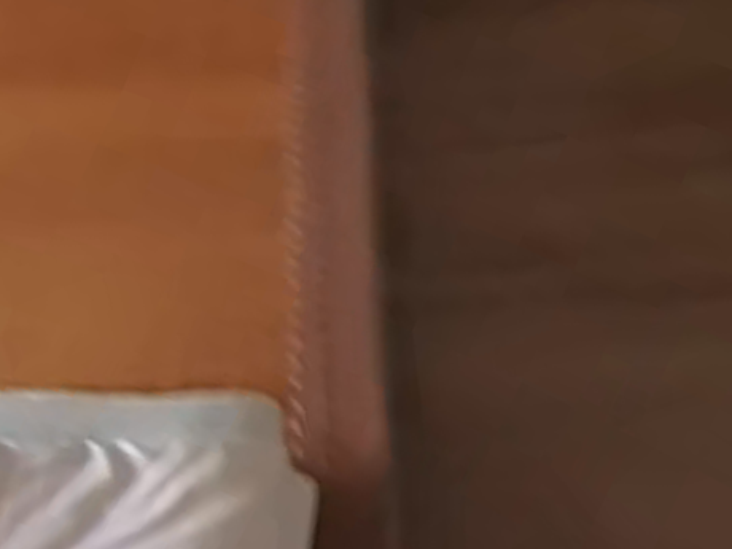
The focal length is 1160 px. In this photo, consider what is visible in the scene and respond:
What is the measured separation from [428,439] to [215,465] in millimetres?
617

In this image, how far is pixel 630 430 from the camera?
1.509 metres

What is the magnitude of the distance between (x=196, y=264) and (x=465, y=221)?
1.302 feet

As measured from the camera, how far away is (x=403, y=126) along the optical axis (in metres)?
1.493

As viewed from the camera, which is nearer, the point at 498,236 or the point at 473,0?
the point at 498,236

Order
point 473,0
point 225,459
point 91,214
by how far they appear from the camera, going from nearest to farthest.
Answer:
point 225,459
point 91,214
point 473,0

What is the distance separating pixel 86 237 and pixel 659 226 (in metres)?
0.736

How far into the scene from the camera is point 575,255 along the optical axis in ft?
4.958

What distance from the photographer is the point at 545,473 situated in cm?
151.5

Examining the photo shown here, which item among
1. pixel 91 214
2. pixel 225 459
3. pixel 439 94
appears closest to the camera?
pixel 225 459

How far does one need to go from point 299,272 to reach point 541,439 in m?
0.452

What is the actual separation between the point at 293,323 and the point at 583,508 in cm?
50.7

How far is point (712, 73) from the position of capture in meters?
1.587

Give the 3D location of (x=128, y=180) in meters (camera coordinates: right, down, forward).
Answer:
(-0.255, -0.103, 1.250)

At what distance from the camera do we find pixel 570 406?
4.983ft

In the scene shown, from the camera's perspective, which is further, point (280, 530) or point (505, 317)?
point (505, 317)

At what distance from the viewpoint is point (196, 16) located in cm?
127.1

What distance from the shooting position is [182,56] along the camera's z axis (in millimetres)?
1257

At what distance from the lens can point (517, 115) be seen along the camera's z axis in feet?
4.932

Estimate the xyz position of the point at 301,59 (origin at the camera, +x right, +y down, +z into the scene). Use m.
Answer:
(-0.072, -0.242, 1.283)

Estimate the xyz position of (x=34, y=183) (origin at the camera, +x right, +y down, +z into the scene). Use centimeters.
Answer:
(-34.8, -9.8, 122.5)

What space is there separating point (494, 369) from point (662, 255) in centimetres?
26.6
